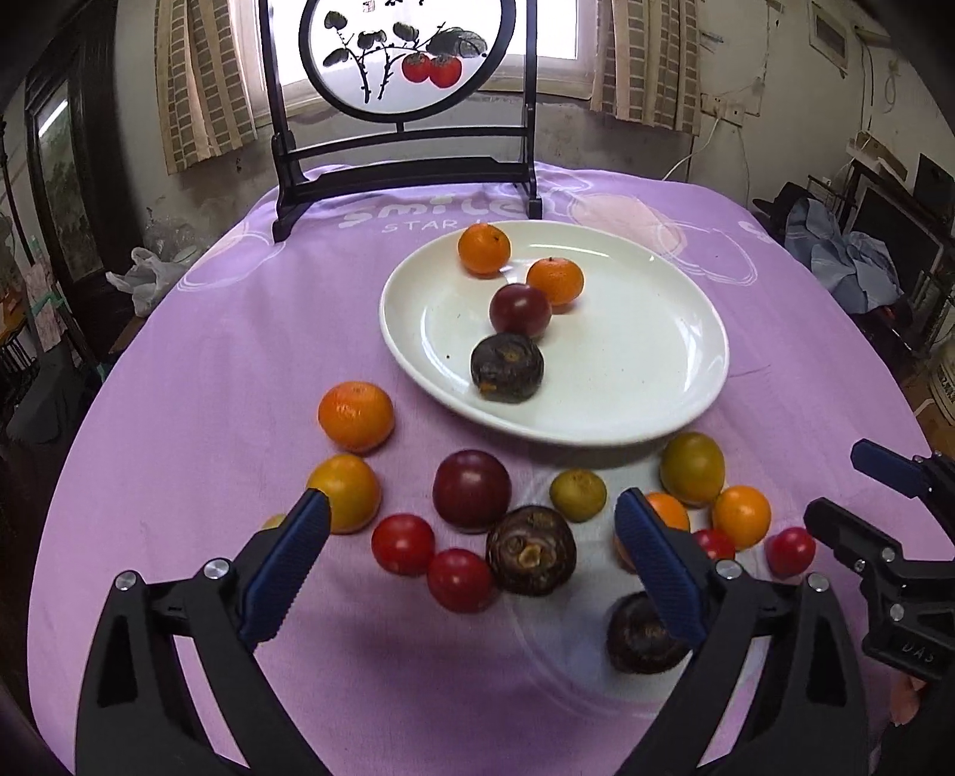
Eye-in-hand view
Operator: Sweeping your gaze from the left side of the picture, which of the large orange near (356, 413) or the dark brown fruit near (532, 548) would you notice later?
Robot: the dark brown fruit
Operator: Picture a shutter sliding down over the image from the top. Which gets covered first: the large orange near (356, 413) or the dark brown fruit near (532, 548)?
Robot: the large orange
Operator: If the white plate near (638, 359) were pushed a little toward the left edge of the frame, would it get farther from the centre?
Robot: no
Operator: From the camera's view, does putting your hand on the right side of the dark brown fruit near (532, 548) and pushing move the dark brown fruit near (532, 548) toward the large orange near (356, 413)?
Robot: yes
